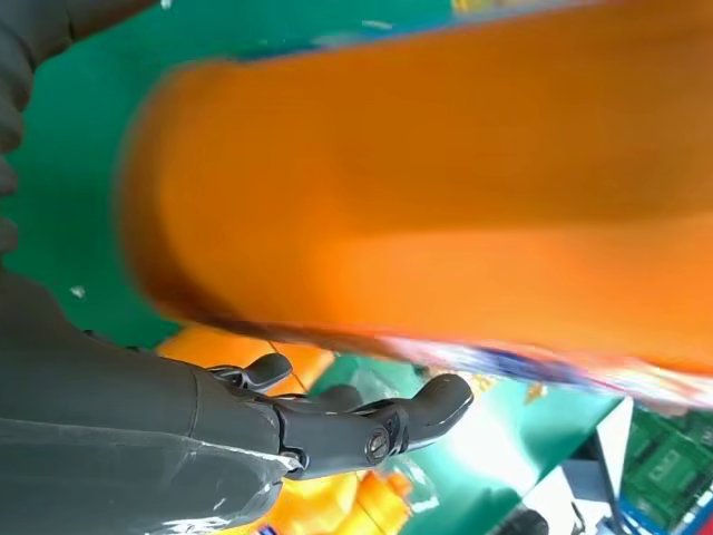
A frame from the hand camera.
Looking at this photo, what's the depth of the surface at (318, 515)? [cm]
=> Along the camera's viewing axis, the surface at (318, 515) is 30.2 cm out.
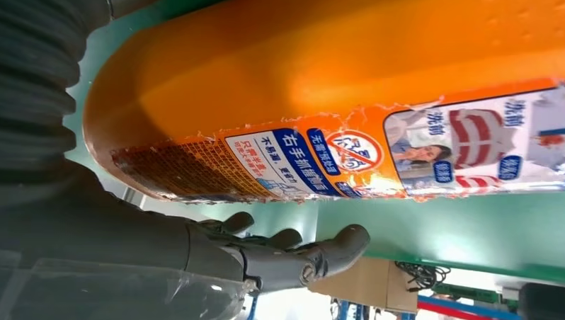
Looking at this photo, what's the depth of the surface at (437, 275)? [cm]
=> Along the camera's viewing axis, the surface at (437, 275) is 68.8 cm out.
